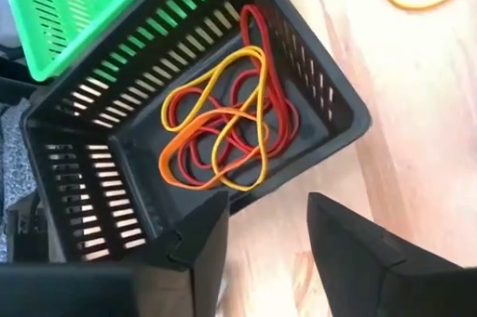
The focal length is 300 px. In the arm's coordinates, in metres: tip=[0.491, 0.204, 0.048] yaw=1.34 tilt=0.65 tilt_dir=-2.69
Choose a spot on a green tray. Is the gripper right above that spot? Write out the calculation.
Green tray: pixel (64, 11)
Where the gripper would land: (311, 200)
Error right in the picture ~ -0.167 m
Error up in the picture ~ 0.133 m
Picture right, in the arm's axes = (cos(yaw), sin(yaw)) = (cos(1.34), sin(1.34)) = (0.229, 0.973)
Picture up, in the arm's axes = (-sin(yaw), cos(yaw)) = (-0.973, 0.229)
Move = error right * picture right + error up * picture up = -0.167 * (0.229, 0.973) + 0.133 * (-0.973, 0.229) = (-0.168, -0.132) m
New position = tip + move = (0.491, 0.204) + (-0.168, -0.132) = (0.323, 0.072) m
Length of the move = sqrt((-0.168)**2 + (-0.132)**2) = 0.214 m
Lined up (within 0.02 m)? 0.214 >= 0.02, so no
